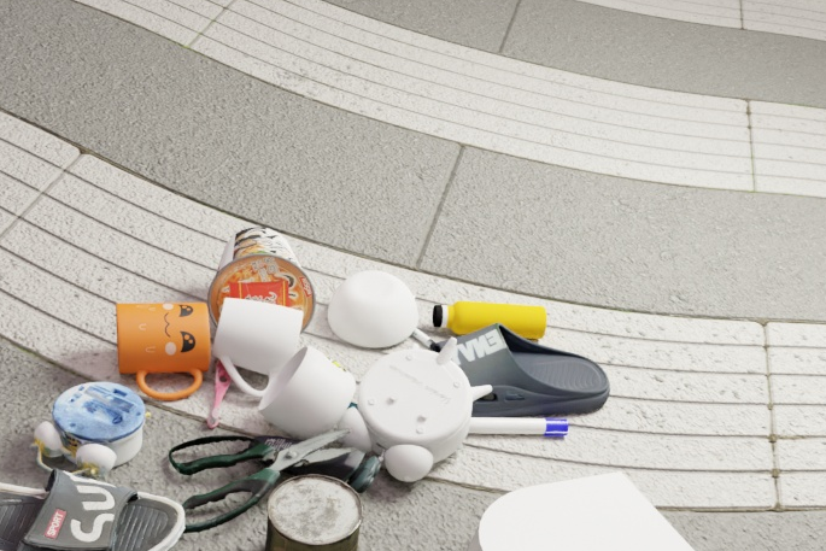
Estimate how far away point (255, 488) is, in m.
1.14
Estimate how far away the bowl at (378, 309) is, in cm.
137.9
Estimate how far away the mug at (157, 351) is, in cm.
123.3
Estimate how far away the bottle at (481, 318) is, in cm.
142.2
